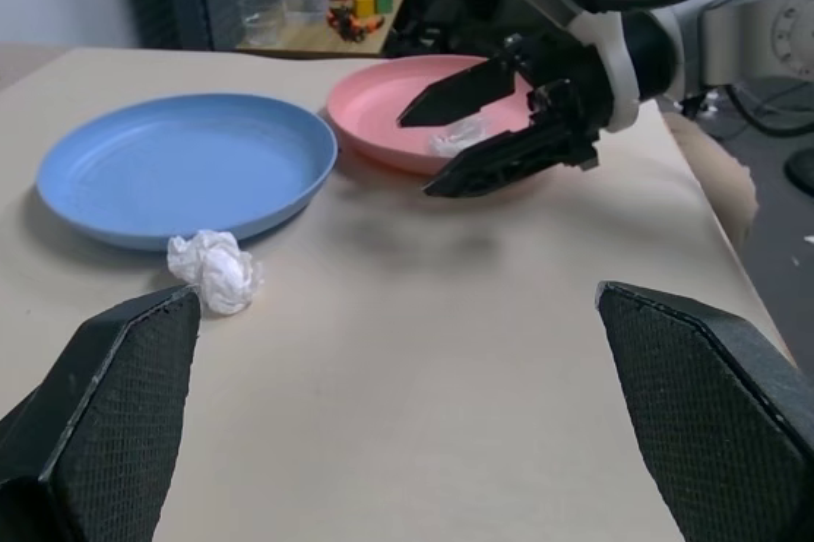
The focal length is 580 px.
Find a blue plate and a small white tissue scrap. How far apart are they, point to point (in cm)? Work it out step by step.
Blue plate: at (152, 171), depth ~ 40.3 cm
Small white tissue scrap: at (208, 259), depth ~ 29.2 cm
Difference in the image plane ~ 9.0 cm
Depth difference = 40.3 - 29.2 = 11.1 cm
Straight-line distance = sqrt(difference in the image plane**2 + depth difference**2) = sqrt(9.0**2 + 11.1**2) = 14.3 cm
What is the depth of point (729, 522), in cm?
6.7
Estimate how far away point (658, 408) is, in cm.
8.4
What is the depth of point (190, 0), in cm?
101.7
